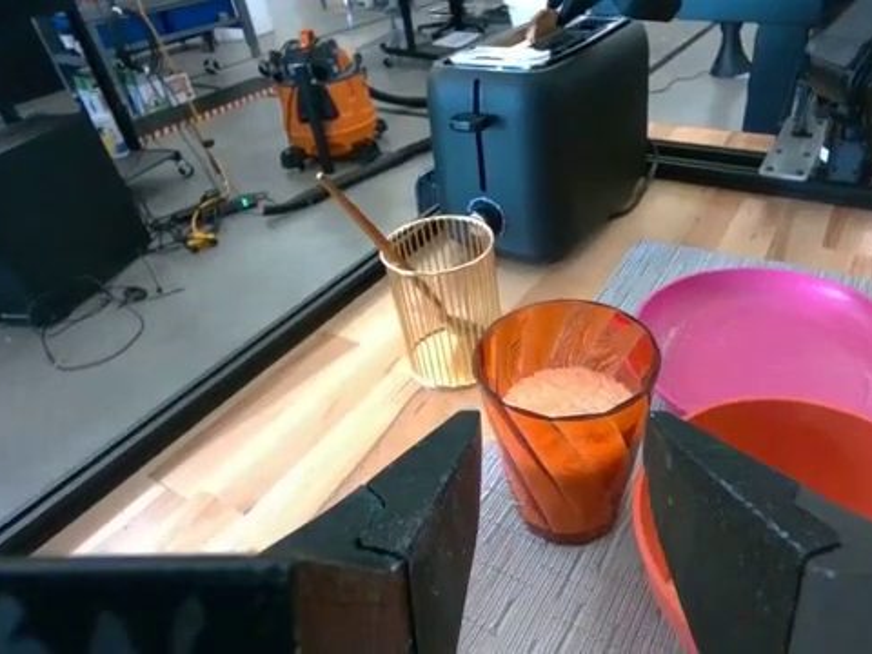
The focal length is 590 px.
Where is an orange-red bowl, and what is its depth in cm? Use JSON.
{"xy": [854, 460], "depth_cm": 29.3}
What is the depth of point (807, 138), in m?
0.703
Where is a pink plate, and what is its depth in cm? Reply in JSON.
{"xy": [769, 333], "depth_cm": 44.4}
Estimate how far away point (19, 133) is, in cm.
214.6
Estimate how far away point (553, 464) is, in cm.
27.2
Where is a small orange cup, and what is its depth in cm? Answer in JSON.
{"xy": [567, 455], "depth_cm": 26.7}
